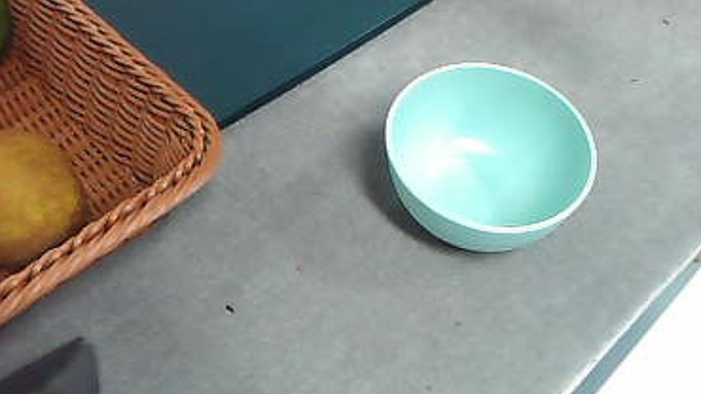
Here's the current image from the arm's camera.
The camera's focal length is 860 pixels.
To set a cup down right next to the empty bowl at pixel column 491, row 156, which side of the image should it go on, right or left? right
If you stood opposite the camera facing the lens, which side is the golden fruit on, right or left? right
